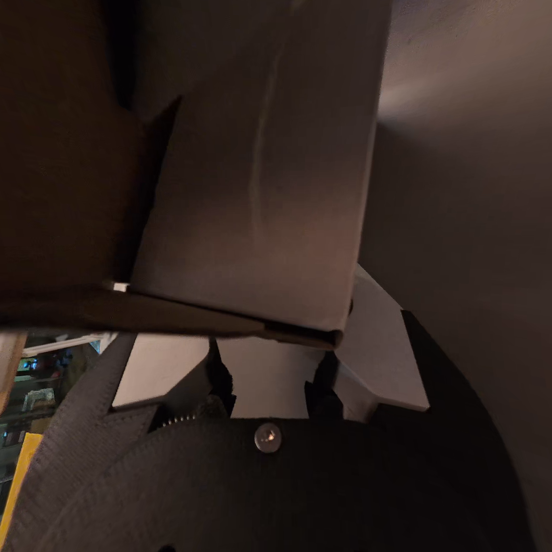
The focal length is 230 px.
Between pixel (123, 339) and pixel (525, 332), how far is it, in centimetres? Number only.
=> 15.3
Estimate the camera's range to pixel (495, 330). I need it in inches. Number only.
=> 3.9
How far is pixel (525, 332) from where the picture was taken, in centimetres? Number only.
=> 9.3
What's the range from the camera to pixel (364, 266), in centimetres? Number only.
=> 14.3
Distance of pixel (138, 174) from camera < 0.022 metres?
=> no
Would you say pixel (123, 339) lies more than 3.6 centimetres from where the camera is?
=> yes
